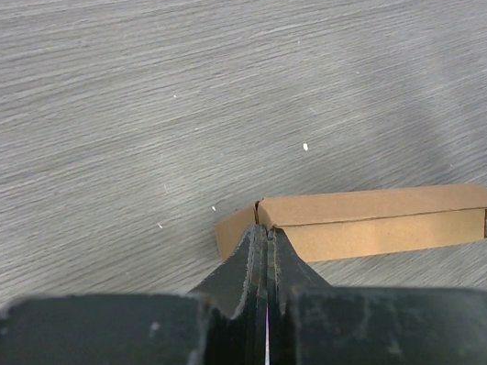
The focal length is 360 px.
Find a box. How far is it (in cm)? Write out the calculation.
Pixel: (351, 224)
Opposite edges: (361, 191), (366, 255)
Apparent size = √((366 − 361)² + (255 − 191)²) = 64 px
Physical size ≈ 3.0 cm
Distance from the camera = focal length × physical size / apparent size = 360 × 3.0 / 64 = 16.9 cm
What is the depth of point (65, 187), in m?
0.205
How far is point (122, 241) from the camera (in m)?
0.209
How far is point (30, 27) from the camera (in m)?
0.214
